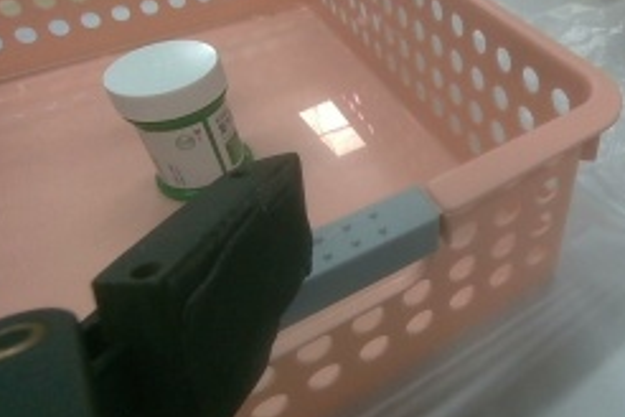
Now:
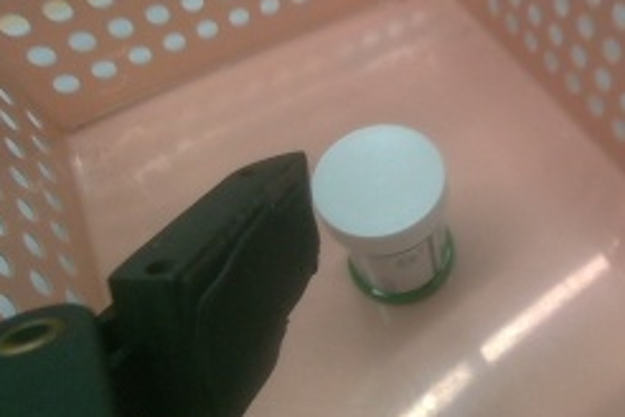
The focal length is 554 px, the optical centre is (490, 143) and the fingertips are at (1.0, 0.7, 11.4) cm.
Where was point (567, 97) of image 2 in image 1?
[389, 75]
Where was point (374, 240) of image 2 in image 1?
[145, 99]
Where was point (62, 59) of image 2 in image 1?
out of view
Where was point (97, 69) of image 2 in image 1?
out of view
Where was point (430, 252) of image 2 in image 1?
[213, 142]
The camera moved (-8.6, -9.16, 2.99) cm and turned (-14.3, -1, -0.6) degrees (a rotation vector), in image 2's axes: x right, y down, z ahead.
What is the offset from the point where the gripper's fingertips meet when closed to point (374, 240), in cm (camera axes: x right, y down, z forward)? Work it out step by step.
In image 1: (145, 99)
Lens distortion: small
Corrected for the turn = (145, 99) rotated by (14.3, 1, 0.6) degrees = (141, -49)
Disparity in y = -49 - 240 = -289 px
Pixels from centre = -49 - 143 = -192 px
Depth = (focal length × move down - pixels from centre × move ahead) / disparity = (554 × (-9.16) - (-192) × 2.99) / (-289) = (-5074.64 - (-574.08)) / (-289) = -4500.56 / (-289) = 15.6 cm
Right of the camera = (x - centre x) × depth / focal length = (374 - 490) × 15.6 / 554 = -3.3 cm
Down from the camera = (y - centre y) × depth / focal length = (240 - 143) × 15.6 / 554 = 2.7 cm
From the fingertips = (right, down, depth) - fingertips = (-3.3, 2.7, 15.6) - (1.0, 0.7, 11.4) = (-4.3, 2.0, 4.2) cm
Is that point where the fingertips would close? no
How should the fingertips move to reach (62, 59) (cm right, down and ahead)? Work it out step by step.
In image 1: out of view, so can't triangulate
Estimated depth ≈ 22.5 cm
Right of the camera ≈ -17.6 cm
Down from the camera ≈ -3.4 cm
From the fingertips = (right, down, depth) - fingertips = (-17.6, -3.4, 22.5) - (1.0, 0.7, 11.4) = (-18.6, -4.1, 11.1) cm
Is that point where the fingertips would close? no
